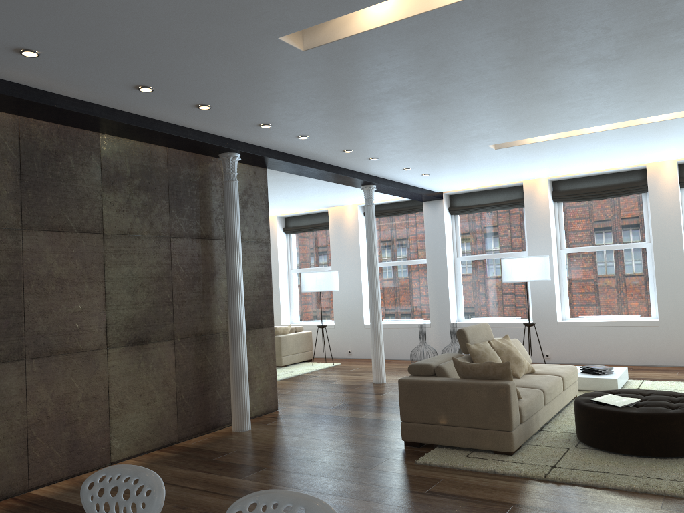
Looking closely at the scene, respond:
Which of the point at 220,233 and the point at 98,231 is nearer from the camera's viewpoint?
the point at 98,231

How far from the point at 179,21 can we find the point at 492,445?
3838 mm

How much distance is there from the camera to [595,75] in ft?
15.5

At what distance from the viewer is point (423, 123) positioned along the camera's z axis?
5.85 metres

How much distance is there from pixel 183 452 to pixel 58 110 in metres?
3.12

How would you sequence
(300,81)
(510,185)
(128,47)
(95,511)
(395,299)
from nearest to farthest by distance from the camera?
(95,511) → (128,47) → (300,81) → (510,185) → (395,299)

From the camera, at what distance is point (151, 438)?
549cm

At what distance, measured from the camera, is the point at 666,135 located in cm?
694

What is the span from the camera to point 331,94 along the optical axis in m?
4.83

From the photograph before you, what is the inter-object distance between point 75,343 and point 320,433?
7.94 feet

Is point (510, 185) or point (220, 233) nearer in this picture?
point (220, 233)

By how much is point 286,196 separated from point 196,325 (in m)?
4.38

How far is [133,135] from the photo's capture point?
5371mm

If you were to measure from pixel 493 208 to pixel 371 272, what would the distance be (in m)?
3.01

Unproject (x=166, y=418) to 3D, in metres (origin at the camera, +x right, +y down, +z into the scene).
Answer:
(-1.67, 1.54, 5.64)

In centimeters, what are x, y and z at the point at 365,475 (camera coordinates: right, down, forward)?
(18, 165, 447)

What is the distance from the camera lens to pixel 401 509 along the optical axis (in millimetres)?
3763

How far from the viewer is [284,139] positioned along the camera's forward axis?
621cm

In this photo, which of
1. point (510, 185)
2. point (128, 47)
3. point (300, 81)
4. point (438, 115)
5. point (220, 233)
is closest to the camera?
point (128, 47)

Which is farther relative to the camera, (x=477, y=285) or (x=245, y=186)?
(x=477, y=285)

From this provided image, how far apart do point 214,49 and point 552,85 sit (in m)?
2.77

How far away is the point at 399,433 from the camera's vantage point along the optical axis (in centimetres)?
565

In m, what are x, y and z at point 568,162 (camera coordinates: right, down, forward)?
(3.19, -1.32, 8.32)
